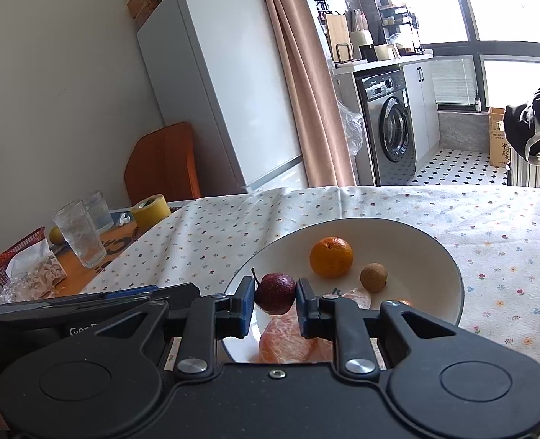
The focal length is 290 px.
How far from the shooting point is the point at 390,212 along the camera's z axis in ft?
1.18

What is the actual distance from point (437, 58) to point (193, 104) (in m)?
2.24

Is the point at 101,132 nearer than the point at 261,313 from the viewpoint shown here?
No

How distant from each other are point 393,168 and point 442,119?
1.04m

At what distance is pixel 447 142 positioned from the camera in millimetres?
2191

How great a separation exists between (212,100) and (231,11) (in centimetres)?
37.0

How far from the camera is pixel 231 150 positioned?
1000mm

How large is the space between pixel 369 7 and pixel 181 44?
84.67 inches

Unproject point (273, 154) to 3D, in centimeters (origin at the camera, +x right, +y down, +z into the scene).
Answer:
(1.2, -25.6, 111.1)

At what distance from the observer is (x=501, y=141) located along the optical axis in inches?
60.98

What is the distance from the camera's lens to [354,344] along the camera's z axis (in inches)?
2.59

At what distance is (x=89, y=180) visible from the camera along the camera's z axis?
111.8cm

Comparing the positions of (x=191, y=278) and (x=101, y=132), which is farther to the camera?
(x=101, y=132)

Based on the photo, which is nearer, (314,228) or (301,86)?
(314,228)

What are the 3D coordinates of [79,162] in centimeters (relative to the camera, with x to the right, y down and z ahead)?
(-86.7, -25.2, 106.9)

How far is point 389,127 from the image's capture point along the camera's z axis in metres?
1.59

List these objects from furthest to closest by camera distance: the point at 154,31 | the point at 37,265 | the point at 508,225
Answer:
the point at 154,31, the point at 37,265, the point at 508,225

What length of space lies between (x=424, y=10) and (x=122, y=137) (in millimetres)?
2623

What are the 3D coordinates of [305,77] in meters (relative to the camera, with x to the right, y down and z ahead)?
(0.144, -0.579, 1.063)

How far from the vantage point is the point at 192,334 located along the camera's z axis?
71 millimetres

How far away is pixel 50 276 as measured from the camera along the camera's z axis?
442 millimetres

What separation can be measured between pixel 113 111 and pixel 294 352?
53.03 inches

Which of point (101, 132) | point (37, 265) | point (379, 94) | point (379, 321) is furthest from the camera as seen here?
point (379, 94)
